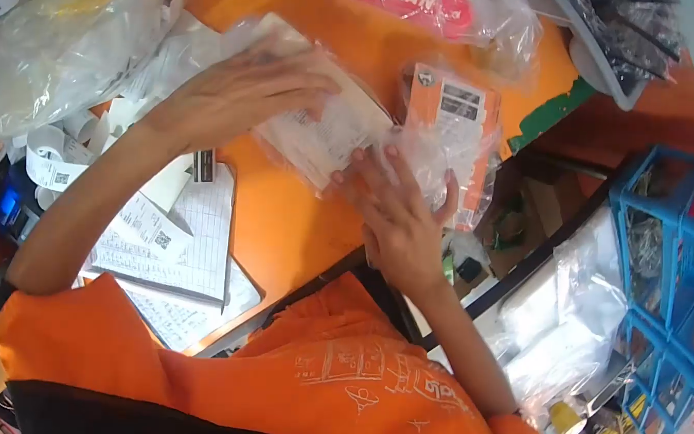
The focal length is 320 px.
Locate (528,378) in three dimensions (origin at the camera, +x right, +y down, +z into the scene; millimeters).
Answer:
(379, 306, 501)

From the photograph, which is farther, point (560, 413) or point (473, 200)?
point (560, 413)

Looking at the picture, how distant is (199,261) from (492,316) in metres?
0.47

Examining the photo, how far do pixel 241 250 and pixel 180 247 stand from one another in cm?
8.9

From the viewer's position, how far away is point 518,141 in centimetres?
39.9

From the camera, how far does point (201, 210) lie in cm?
38.9

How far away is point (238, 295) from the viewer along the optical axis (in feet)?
1.40

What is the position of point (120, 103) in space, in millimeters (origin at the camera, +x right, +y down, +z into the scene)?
(-309, -172, 340)

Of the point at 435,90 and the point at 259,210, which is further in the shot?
the point at 259,210

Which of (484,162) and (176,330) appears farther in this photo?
(176,330)

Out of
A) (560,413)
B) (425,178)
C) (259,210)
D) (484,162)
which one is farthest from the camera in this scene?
(560,413)

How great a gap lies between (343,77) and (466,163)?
6.25 inches

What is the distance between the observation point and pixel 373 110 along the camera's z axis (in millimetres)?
316

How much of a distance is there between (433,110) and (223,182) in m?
0.27

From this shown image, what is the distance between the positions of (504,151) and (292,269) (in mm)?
343

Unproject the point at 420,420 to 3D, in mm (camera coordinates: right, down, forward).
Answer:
(66, 164, 216)

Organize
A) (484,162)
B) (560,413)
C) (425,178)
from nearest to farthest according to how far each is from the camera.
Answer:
1. (425,178)
2. (484,162)
3. (560,413)

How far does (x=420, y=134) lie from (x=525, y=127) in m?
0.21

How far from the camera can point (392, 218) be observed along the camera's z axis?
314 mm

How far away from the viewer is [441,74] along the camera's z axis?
0.31 m

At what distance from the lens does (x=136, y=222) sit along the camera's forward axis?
376 millimetres

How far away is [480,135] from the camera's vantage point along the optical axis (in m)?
0.33

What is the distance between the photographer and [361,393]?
213 millimetres
